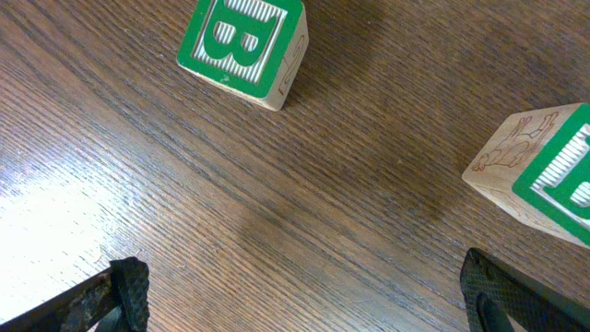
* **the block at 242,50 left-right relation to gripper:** left
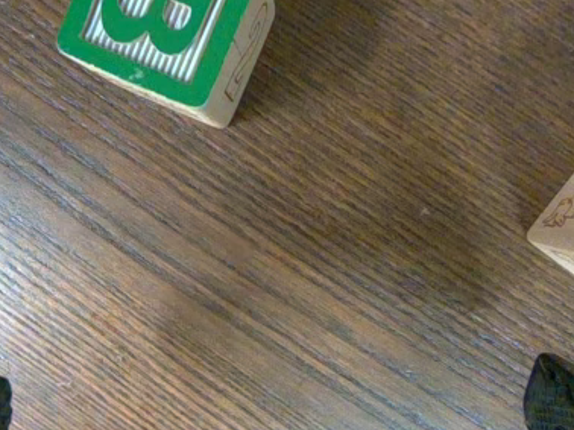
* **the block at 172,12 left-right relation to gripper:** left
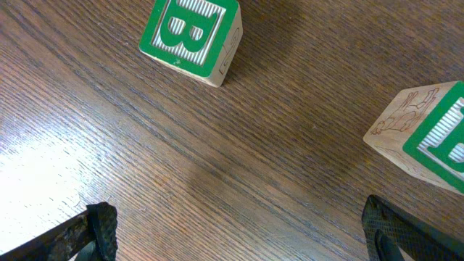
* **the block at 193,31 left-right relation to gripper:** left
